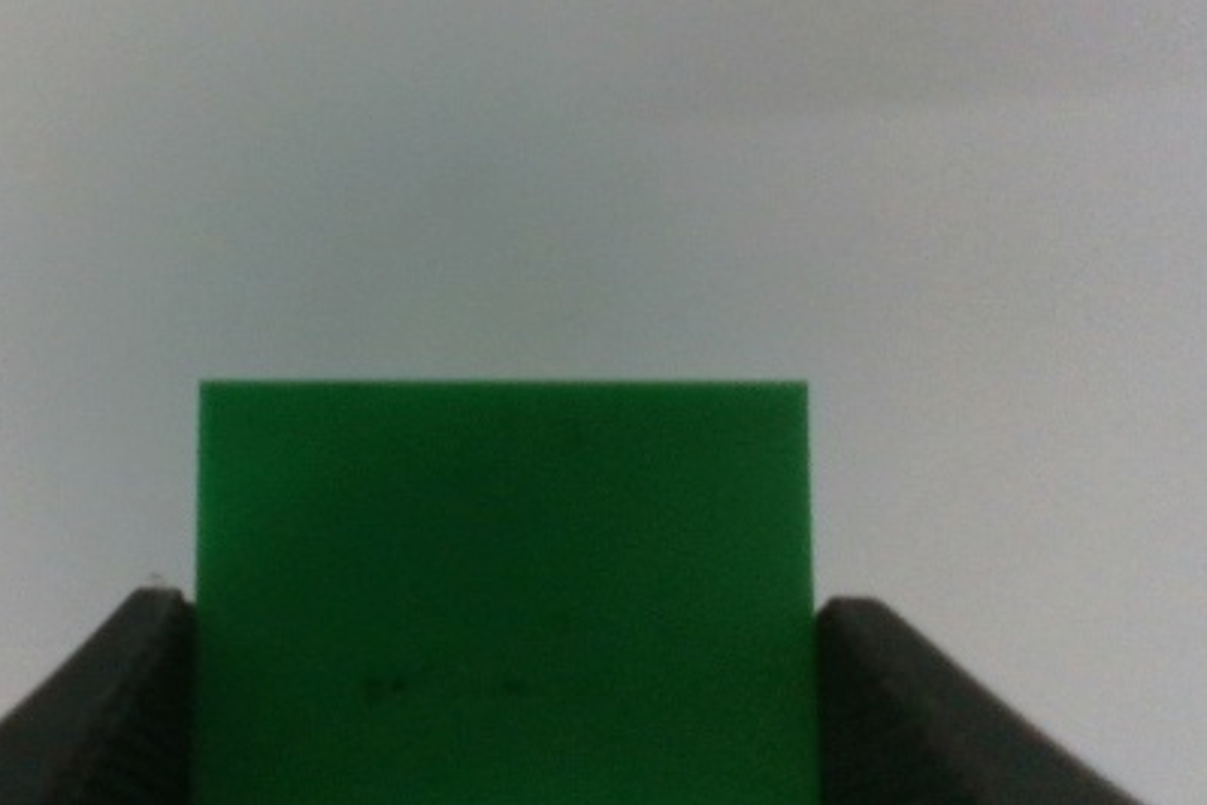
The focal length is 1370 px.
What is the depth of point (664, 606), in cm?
11.7
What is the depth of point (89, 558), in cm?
27.8
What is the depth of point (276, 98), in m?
0.291
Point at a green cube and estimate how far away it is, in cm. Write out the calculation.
Pixel: (503, 706)
Edge pixels: (198, 635), (809, 635)
Size in the image = 809 - 198 = 611 px
Actual size ≈ 5.2 cm
Depth = focal length · actual size / size in the image = 1370 · 5.2 / 611 = 11.7 cm
